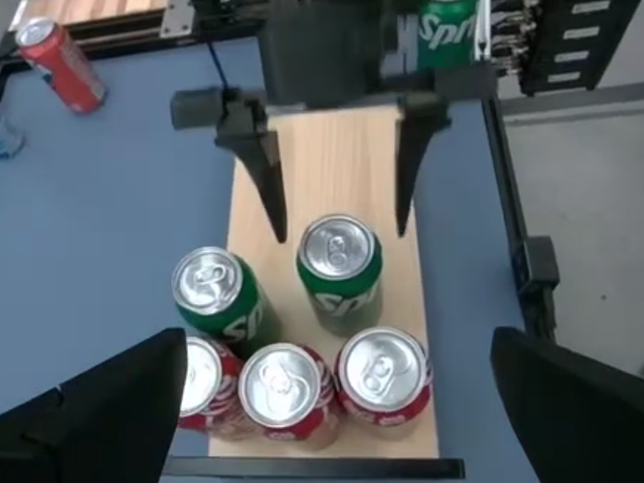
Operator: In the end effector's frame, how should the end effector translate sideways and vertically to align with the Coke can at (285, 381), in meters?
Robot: It's 0.017 m left and 0.119 m down.
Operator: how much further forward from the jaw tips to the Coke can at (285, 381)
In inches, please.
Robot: I'd say 6.6 in.
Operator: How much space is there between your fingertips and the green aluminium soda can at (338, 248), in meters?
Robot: My estimate: 0.232 m.
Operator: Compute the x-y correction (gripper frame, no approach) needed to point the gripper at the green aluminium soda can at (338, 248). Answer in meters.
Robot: You'd move 0.020 m right and 0.049 m down.
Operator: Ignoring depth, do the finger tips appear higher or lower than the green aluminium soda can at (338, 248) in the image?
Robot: In the image, the finger tips appear lower than the green aluminium soda can at (338, 248).
